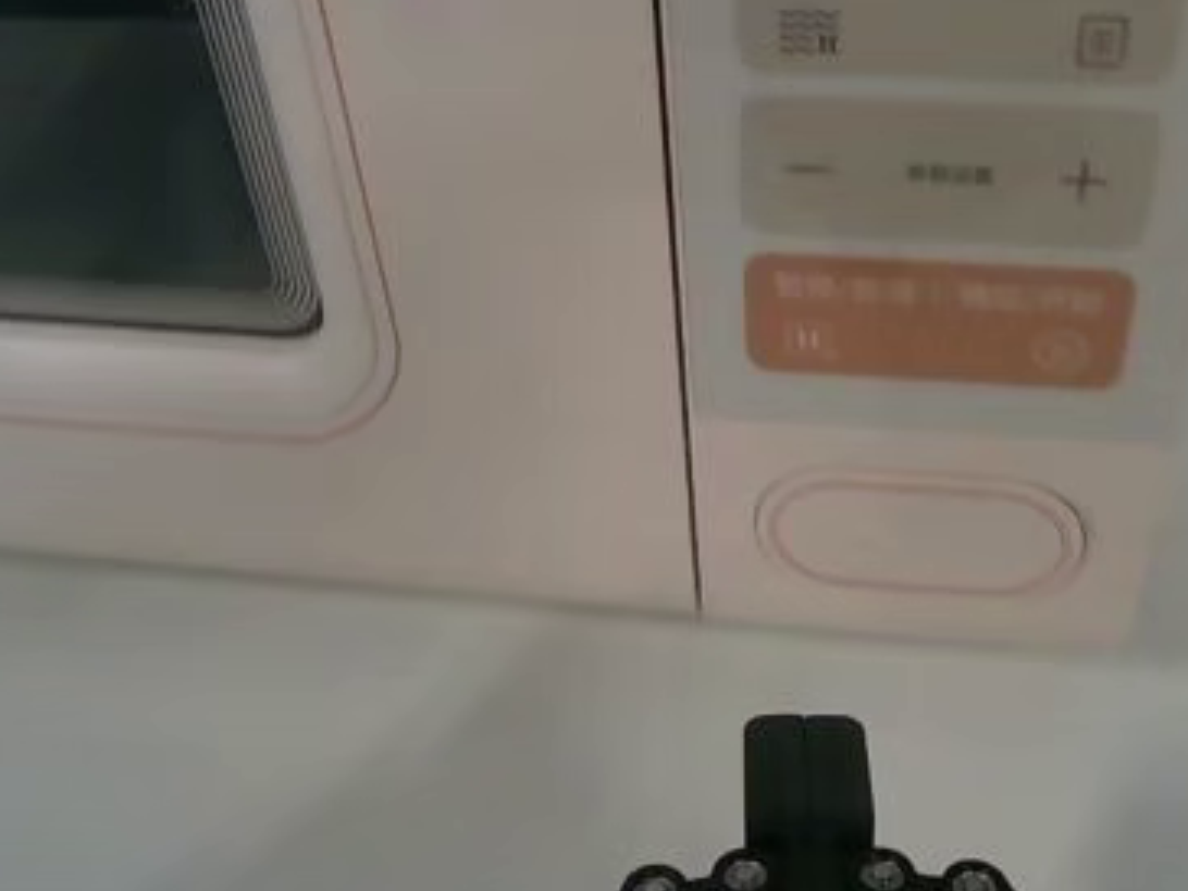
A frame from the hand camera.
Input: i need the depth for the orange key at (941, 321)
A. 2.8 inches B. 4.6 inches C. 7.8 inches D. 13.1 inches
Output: C.
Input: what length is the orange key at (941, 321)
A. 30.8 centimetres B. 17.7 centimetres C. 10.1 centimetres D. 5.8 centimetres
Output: D.
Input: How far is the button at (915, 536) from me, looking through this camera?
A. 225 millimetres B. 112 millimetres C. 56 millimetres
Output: A.
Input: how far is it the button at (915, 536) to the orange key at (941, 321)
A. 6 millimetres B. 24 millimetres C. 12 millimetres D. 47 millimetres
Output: D.
